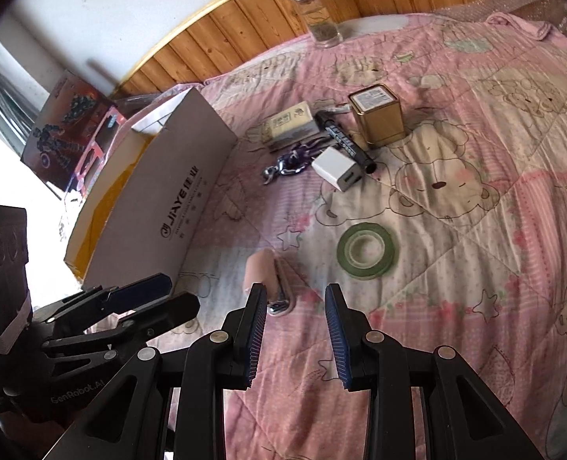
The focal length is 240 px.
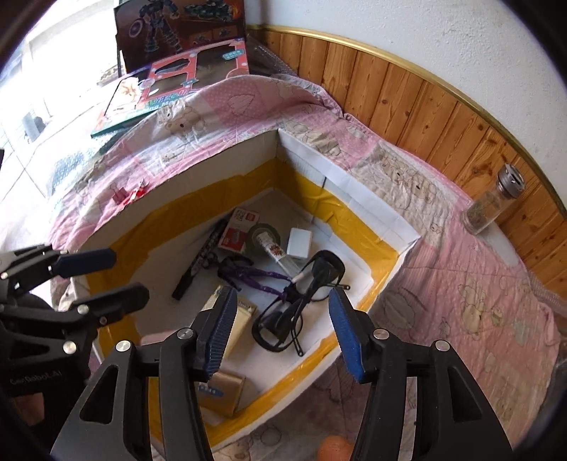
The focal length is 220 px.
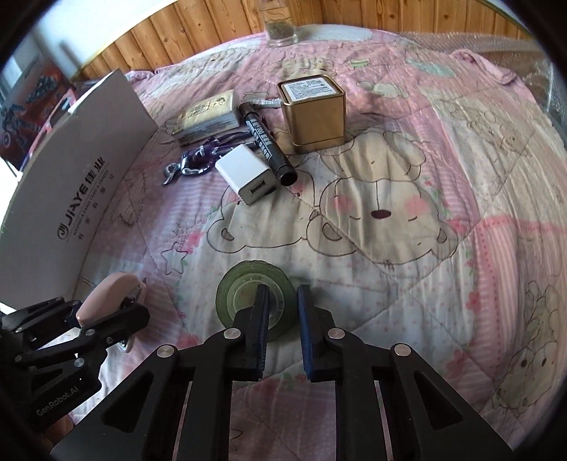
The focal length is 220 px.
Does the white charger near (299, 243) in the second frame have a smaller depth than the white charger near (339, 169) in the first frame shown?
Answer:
no
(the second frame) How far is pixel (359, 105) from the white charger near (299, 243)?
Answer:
approximately 0.462 m
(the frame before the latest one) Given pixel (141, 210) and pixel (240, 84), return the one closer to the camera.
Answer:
pixel (141, 210)
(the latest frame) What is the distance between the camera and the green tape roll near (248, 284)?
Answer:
approximately 0.123 m
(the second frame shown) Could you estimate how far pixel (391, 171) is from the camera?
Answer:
approximately 0.435 m
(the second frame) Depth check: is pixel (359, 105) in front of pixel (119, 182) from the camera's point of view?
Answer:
no
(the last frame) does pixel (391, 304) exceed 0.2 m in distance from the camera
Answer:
no
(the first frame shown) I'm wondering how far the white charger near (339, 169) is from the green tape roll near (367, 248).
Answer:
approximately 0.084 m
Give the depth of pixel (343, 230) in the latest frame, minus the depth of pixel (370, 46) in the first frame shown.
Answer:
-0.222 m
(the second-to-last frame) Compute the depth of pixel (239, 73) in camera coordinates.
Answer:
approximately 0.454 m
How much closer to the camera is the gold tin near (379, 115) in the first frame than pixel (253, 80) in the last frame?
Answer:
0.054 m
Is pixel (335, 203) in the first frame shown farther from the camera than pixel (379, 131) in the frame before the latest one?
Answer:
no
